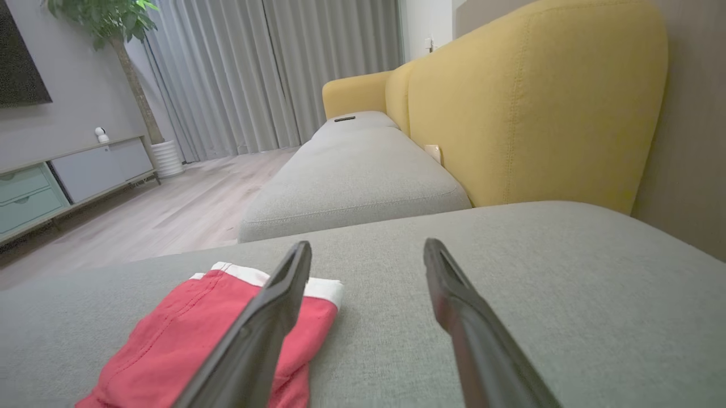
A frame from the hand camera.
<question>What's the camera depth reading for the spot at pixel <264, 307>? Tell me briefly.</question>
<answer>The spot at pixel <264, 307> sits about 0.075 meters away.</answer>
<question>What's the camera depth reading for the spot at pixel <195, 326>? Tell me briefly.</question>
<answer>The spot at pixel <195, 326> sits about 0.218 meters away.</answer>
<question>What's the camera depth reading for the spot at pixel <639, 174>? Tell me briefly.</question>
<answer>The spot at pixel <639, 174> sits about 0.532 meters away.</answer>
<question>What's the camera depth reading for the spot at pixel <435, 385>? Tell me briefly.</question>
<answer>The spot at pixel <435, 385> sits about 0.191 meters away.</answer>
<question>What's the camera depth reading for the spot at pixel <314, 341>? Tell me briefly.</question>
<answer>The spot at pixel <314, 341> sits about 0.213 meters away.</answer>
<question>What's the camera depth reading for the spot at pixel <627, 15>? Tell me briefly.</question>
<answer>The spot at pixel <627, 15> sits about 0.428 meters away.</answer>
